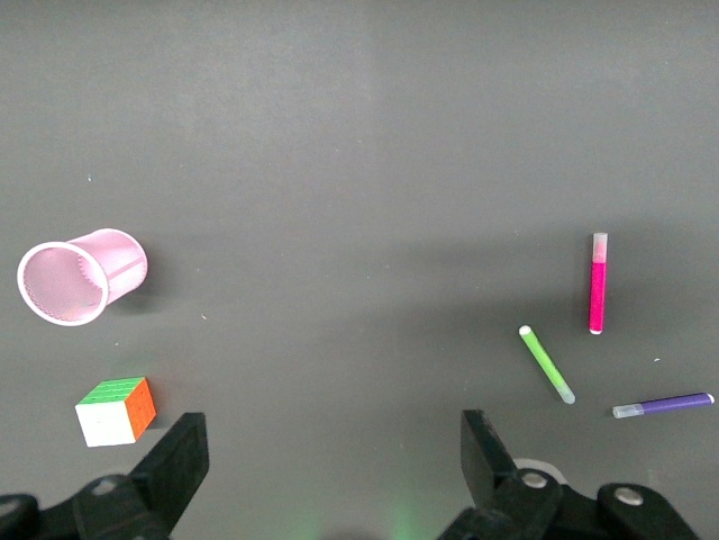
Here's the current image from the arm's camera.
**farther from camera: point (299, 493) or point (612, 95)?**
Point (299, 493).

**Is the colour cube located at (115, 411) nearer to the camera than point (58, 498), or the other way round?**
The colour cube located at (115, 411).

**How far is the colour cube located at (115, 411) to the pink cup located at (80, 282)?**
~16.0 cm.

